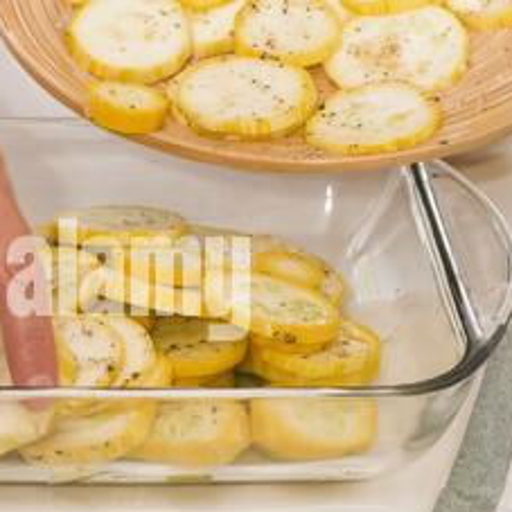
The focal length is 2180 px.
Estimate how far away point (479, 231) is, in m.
0.764
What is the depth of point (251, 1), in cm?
84.7
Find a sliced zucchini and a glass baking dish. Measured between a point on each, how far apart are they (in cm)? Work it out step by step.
Sliced zucchini: pixel (244, 98), depth ≈ 79.9 cm
Glass baking dish: pixel (350, 222), depth ≈ 81.5 cm
Offset across the image ≈ 6.0 cm
Depth offset = 81.5 - 79.9 = 1.6 cm
Total distance = √(offset across the image² + depth offset²) = √(6.0² + 1.6²) = 6.2 cm
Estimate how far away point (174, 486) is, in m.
0.730
